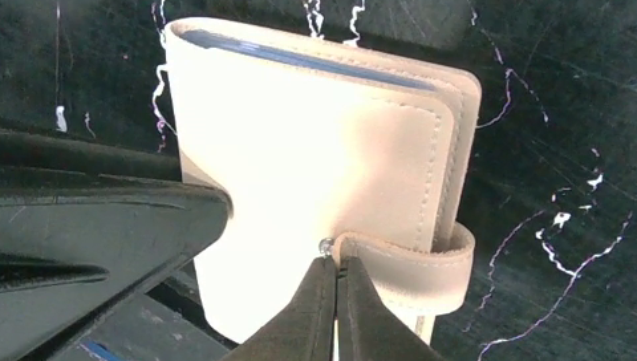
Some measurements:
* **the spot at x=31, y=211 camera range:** 0.132m
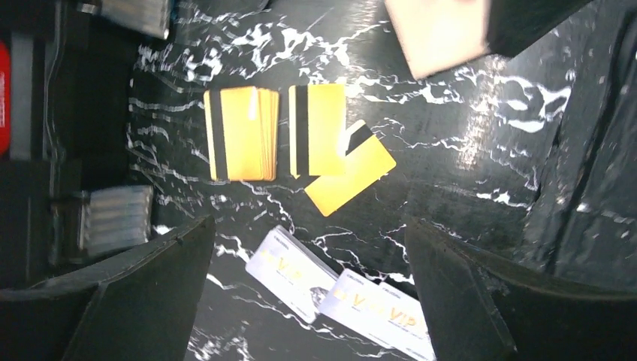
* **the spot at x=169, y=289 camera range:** 0.104m
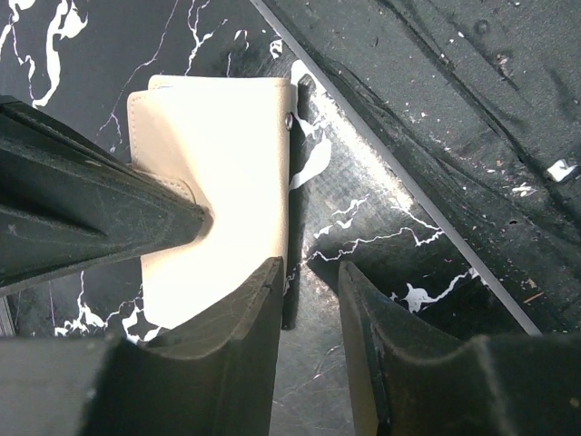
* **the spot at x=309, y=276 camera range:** 0.160m
